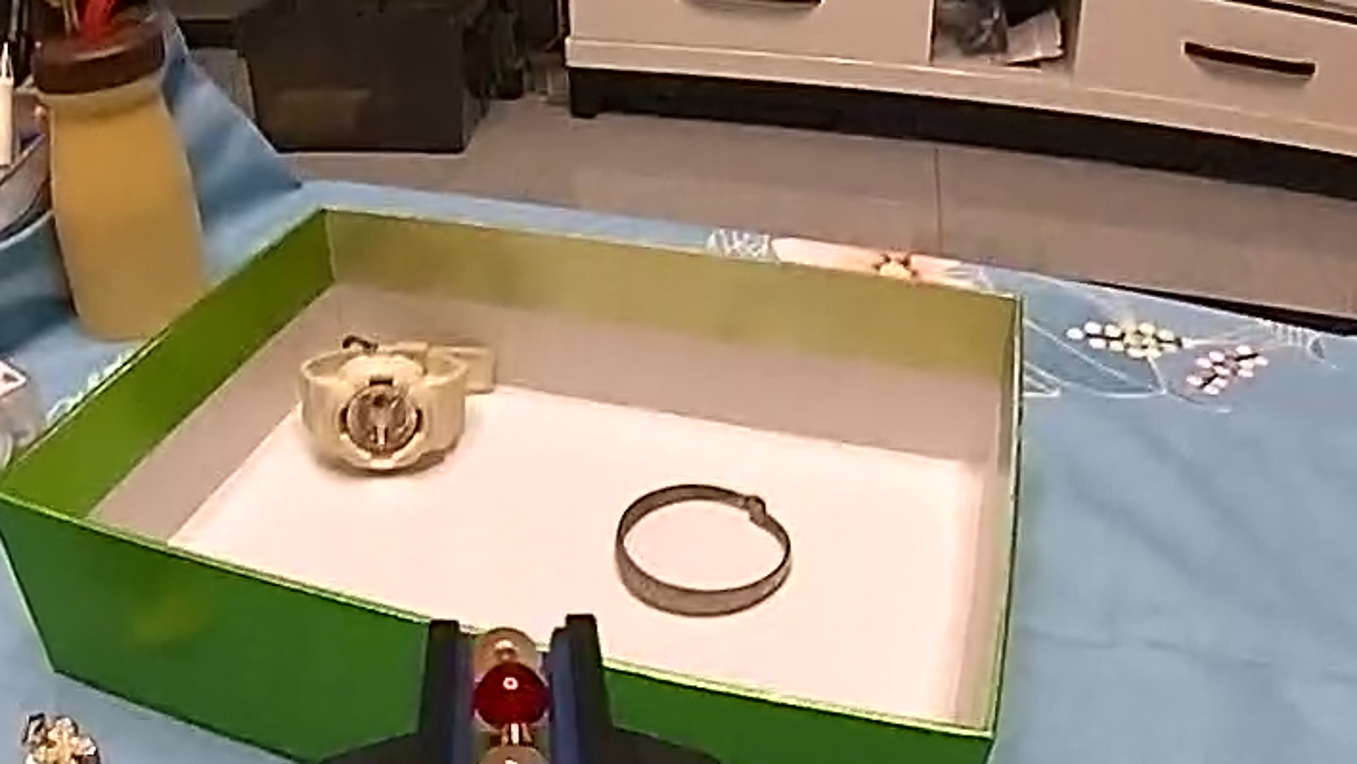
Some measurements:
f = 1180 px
**Question:** If the box at column 211, row 573 were shoved to the left across the picture, would it head toward the edge or the middle?
**Answer:** the edge

**Question:** If I poke the cream watch on its right side, will it slide toward the centre of the photo?
**Answer:** no

